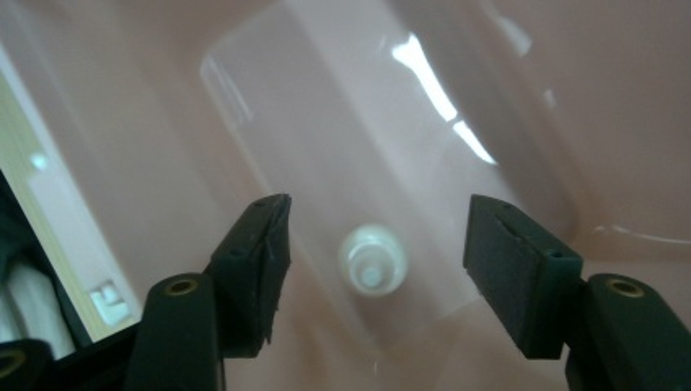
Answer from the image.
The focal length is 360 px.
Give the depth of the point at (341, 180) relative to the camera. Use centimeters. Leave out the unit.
20.2
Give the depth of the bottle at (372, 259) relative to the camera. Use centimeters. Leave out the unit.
20.1
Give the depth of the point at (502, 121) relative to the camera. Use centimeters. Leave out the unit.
19.2
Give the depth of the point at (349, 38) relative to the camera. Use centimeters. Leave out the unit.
20.0
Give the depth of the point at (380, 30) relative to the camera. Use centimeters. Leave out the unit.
19.8
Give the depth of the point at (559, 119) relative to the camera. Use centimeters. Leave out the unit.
18.6
